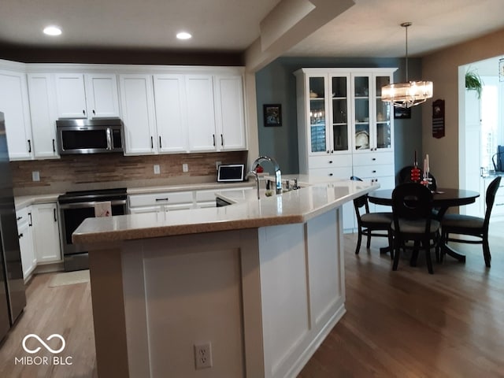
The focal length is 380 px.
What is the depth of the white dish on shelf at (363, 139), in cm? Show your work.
Edges: (362, 130), (362, 149)
Physical span ≈ 27.2 cm
Span in the image = 149 - 130 = 19 px
Distance = focal length · physical span / span in the image = 380 · 27.2 / 19 = 544.0 cm
